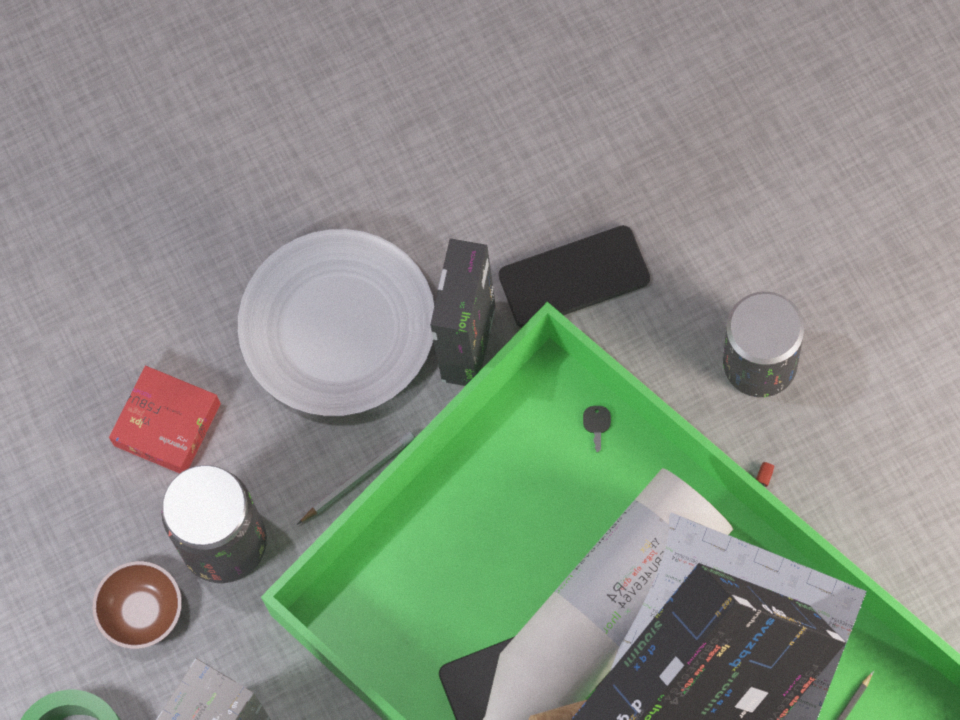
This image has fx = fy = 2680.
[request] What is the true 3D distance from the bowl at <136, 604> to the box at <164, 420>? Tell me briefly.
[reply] Roughly 0.2 m.
